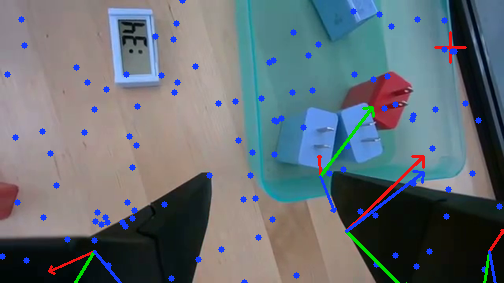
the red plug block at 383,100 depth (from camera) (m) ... 0.22
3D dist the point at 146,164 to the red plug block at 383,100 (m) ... 0.21
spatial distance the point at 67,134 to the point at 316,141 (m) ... 0.20
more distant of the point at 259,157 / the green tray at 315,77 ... green tray at 315,77
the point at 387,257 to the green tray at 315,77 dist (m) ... 0.22
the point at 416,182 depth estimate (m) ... 0.29
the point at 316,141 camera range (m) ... 0.20
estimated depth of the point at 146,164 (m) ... 0.22
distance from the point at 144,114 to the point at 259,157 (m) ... 0.11
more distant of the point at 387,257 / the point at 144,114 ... point at 144,114
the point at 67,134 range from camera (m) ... 0.21
